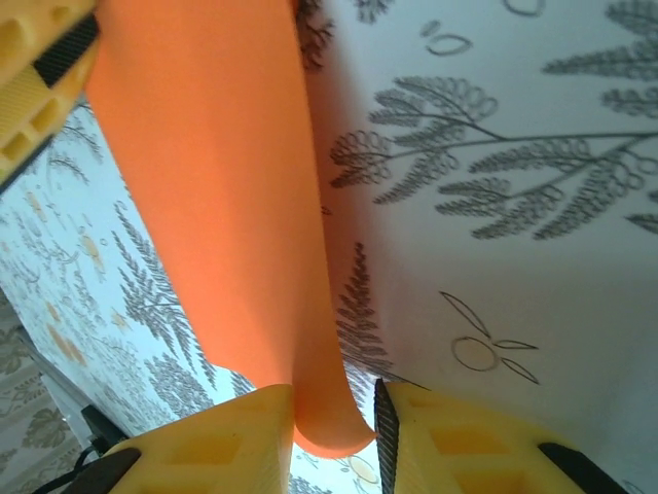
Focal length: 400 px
[request] Is the spot at x=381, y=205 further away from the camera than the spot at x=87, y=238?
[reply] no
[request] What's the length of the vector from the spot at x=21, y=280 to the spot at x=311, y=345, in centimeters? No need to be exact. Say it as you would aloud.
[reply] thirty-five centimetres
[request] How far away from the viewer does the spot at x=25, y=294 sit, in centimeters? No need to be exact. Say it as you would aloud.
[reply] thirty-six centimetres
[request] What's the z-distance of the spot at x=374, y=165 from the camera, in centimeters? No need to be exact. Say it as you would aloud.
[reply] seven centimetres
[request] Tell me how far into the scene the spot at x=262, y=46 sits, measured from the camera. Answer in centimeters. No need to be exact. Say it as you would aloud.
[reply] seven centimetres
[request] Please report the distance between the lens and the spot at x=21, y=280. Answer in centimeters. No need to be exact. Say it as you would aloud.
[reply] thirty-four centimetres
